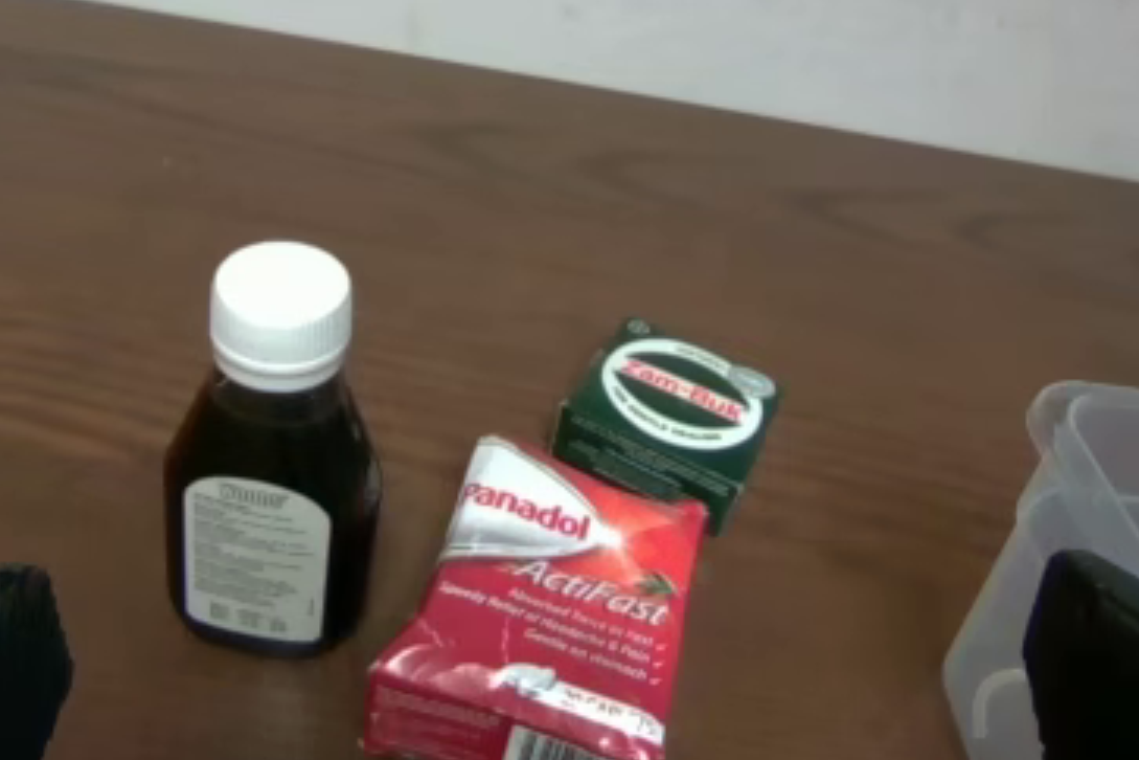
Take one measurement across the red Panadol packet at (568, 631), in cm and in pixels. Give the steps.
Actual size ~ 6.1 cm
Opposite edges: (432, 593), (677, 662)
Size in the image = sqrt((677 - 432)**2 + (662 - 593)**2) = 255 px
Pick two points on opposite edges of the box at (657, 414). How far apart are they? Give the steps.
Actual size ~ 6.2 cm
Opposite edges: (581, 378), (754, 461)
Size in the image = sqrt((754 - 581)**2 + (461 - 378)**2) = 192 px
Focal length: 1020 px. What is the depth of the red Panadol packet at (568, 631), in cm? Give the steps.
Distance = focal length * actual size / size in the image = 1020 * 6.1 / 255 = 24.4 cm
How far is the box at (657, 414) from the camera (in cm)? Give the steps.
Distance = focal length * actual size / size in the image = 1020 * 6.2 / 192 = 32.9 cm
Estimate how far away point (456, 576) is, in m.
0.25
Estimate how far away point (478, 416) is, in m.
0.36
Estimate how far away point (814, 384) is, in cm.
40.8
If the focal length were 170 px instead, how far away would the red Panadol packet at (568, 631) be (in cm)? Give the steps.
Distance = focal length * actual size / size in the image = 170 * 6.1 / 255 = 4.1 cm
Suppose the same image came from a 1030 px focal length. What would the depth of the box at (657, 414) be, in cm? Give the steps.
Distance = focal length * actual size / size in the image = 1030 * 6.2 / 192 = 33.3 cm
